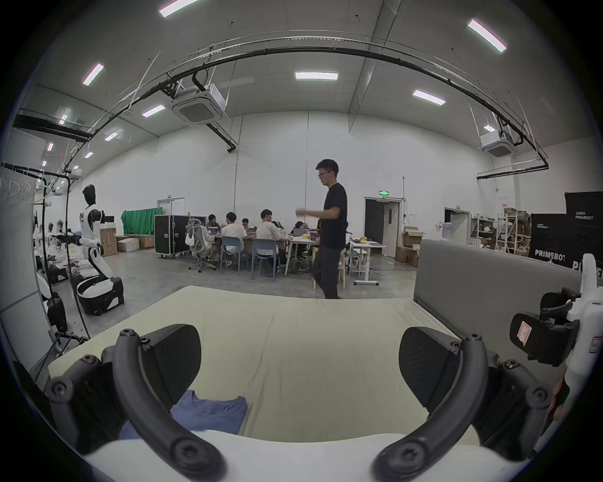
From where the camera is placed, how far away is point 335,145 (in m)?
5.792

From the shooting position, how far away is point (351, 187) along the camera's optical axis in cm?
592.2

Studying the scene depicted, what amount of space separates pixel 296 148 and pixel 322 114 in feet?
5.955

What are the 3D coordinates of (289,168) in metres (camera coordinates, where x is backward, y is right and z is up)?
(-5.916, -0.442, 2.581)

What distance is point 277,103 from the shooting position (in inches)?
203.21

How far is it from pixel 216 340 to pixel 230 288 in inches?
86.00

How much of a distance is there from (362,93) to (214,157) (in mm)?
5659

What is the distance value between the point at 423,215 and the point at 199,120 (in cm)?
775.3

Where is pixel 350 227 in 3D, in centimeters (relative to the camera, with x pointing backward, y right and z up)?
(-604.3, 167.6, 48.4)

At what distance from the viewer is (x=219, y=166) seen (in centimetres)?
596.8

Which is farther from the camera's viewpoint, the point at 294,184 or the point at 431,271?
the point at 294,184

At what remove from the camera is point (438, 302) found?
0.925 m

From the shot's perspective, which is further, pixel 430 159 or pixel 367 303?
pixel 430 159

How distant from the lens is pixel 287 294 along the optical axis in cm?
271.0

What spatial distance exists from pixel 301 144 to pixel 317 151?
2.059 feet

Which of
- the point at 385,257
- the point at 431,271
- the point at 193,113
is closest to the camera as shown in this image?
the point at 431,271

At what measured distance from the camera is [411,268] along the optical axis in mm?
4521

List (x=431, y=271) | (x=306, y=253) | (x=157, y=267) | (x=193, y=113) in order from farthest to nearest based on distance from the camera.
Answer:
(x=306, y=253)
(x=157, y=267)
(x=193, y=113)
(x=431, y=271)

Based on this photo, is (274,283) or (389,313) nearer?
(389,313)

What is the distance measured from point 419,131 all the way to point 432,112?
1.291m

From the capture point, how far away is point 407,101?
4.101 metres

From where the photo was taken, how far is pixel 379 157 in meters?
5.776

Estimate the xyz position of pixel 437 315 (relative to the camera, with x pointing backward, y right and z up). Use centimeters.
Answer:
(-90.3, 91.4, -49.7)
